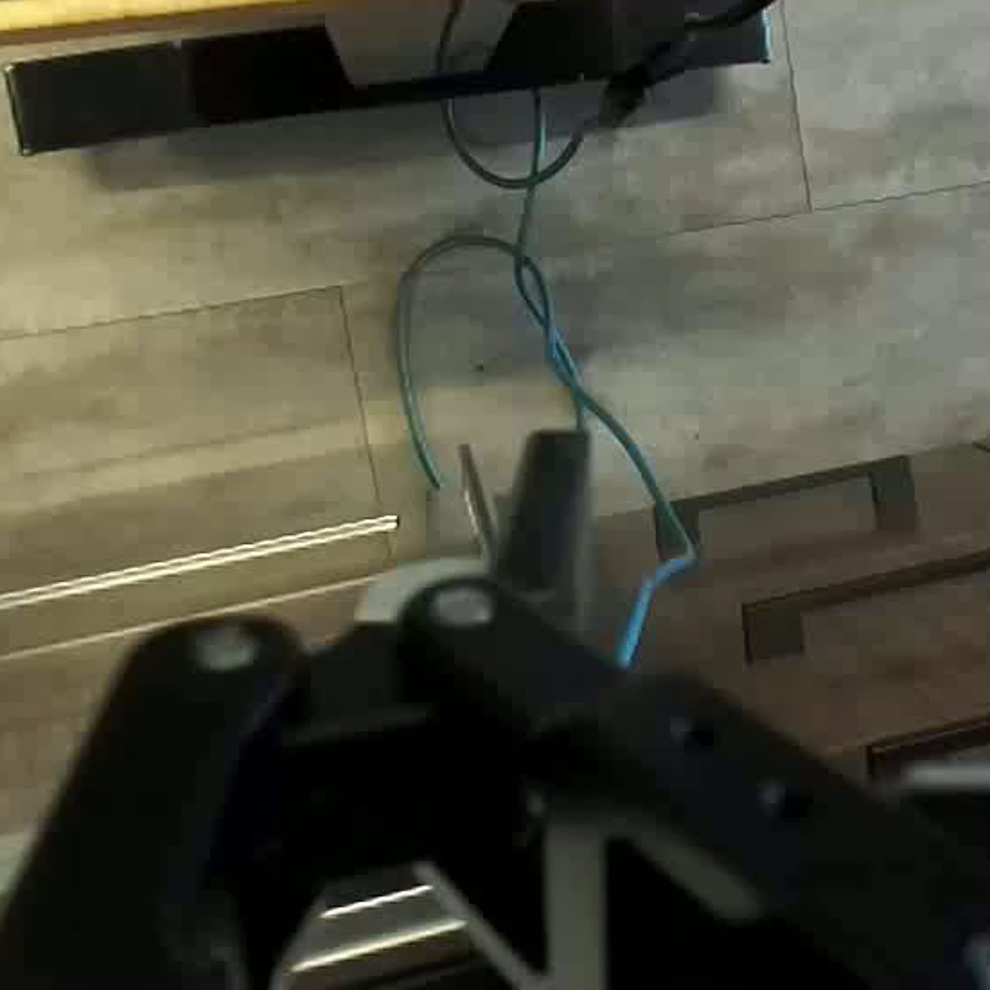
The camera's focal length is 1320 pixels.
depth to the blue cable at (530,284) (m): 1.220
